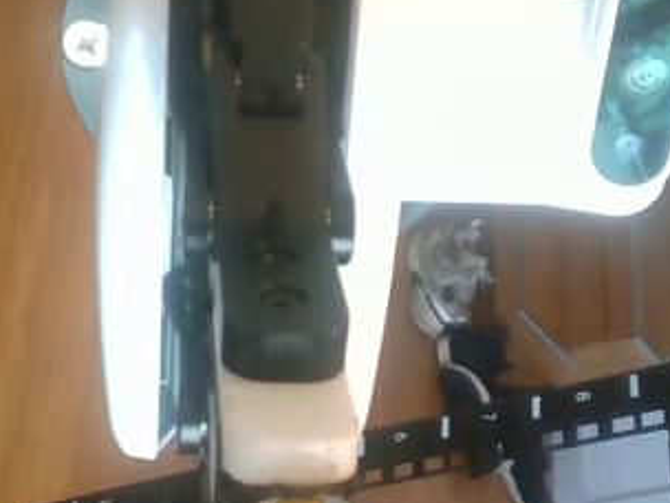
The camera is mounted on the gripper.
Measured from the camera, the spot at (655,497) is 323 cm away.
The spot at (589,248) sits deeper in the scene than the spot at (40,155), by 107 cm.
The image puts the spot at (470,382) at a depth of 289 cm.
